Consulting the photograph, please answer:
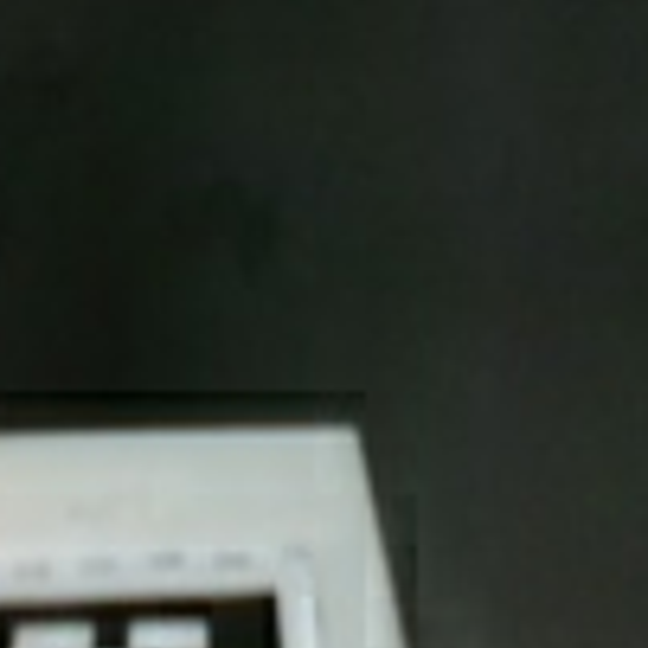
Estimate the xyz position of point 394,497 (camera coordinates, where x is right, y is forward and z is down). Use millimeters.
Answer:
(10, 143, 14)

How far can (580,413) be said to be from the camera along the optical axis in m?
0.144

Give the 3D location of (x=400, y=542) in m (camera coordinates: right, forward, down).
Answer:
(0.011, 0.144, 0.017)

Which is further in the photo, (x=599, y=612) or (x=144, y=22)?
(x=599, y=612)

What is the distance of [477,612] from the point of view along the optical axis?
0.148 meters

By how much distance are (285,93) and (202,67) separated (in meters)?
0.011

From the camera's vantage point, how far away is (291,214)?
135mm

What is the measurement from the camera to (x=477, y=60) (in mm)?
134

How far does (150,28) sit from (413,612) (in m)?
0.059

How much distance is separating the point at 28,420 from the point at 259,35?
1.71 inches

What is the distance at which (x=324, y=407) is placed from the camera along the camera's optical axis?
0.140 meters

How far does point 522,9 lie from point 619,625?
5.3 centimetres

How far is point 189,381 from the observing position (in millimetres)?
137

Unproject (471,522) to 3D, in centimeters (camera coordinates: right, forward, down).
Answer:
(2.1, 14.5, 1.6)

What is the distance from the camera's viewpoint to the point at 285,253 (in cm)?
13.6

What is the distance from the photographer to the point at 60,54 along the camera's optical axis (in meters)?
0.128

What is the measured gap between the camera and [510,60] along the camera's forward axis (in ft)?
0.441

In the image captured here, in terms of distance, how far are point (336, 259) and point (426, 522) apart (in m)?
0.025

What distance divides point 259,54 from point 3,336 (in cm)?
4.1
